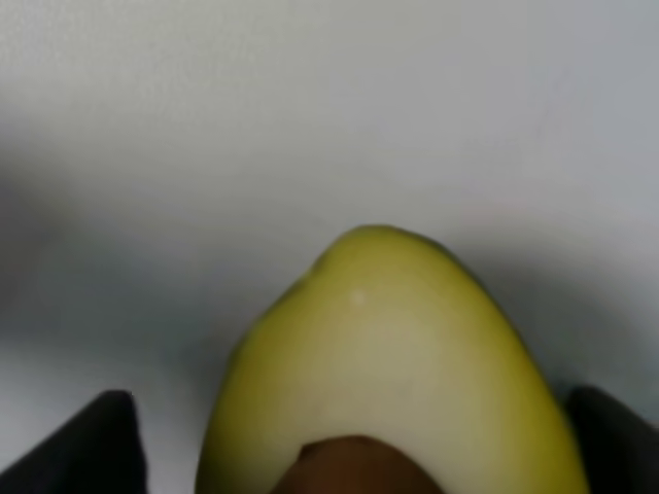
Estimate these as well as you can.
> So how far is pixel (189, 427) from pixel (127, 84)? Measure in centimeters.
About 8.0 centimeters.
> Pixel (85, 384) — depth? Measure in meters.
The camera is 0.149 meters from pixel (85, 384).
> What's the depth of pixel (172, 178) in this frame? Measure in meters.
I'd estimate 0.126 meters.
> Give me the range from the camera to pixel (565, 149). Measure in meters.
The depth is 0.114 meters.
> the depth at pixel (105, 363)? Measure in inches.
Somewhere near 5.7 inches.
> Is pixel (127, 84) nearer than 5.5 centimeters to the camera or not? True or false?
False.
